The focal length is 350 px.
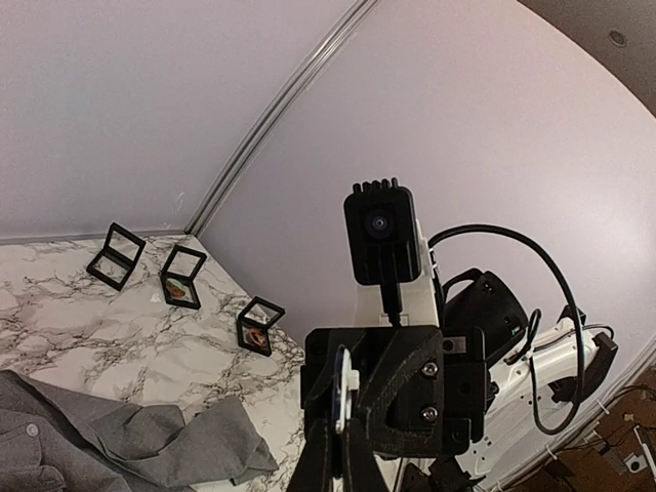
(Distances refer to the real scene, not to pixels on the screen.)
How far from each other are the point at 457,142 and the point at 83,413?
0.751 meters

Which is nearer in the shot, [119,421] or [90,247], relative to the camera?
[119,421]

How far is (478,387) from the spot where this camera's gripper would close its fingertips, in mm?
103

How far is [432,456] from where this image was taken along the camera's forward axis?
0.131 m

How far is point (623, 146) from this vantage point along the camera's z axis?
0.533m

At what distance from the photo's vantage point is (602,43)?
4.202ft

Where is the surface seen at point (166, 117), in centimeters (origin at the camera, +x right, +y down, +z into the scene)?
(-30.0, -24.1, 53.6)

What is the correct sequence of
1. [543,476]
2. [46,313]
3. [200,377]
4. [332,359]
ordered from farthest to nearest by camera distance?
1. [543,476]
2. [200,377]
3. [46,313]
4. [332,359]

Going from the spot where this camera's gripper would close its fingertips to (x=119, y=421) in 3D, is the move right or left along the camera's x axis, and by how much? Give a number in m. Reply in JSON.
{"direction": "left", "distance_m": 0.245}

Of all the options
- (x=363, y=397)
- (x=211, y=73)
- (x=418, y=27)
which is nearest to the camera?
(x=363, y=397)

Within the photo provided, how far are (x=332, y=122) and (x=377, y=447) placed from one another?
72.4 centimetres

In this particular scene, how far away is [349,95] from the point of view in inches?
28.20

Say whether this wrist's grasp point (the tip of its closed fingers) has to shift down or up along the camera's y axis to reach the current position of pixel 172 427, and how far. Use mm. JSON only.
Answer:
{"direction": "down", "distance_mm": 157}

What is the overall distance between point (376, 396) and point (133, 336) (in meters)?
0.466

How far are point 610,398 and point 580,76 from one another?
2.334 ft

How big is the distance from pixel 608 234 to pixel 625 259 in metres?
0.071

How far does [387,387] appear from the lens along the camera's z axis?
110 millimetres

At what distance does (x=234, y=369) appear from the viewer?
54.3 cm

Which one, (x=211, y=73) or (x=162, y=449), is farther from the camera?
(x=211, y=73)

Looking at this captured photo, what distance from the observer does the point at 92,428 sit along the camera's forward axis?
0.263 m

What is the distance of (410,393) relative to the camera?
145mm

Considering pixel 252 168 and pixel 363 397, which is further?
pixel 252 168

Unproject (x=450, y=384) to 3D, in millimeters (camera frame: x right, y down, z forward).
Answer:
(61, 70, 167)

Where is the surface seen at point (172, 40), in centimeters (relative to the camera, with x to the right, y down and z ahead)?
(-25.0, -32.8, 42.5)

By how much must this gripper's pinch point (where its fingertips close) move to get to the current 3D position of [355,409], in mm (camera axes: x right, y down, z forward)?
(5, -6, 4)

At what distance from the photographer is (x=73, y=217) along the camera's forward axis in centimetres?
49.3

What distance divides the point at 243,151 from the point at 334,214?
27.0 centimetres
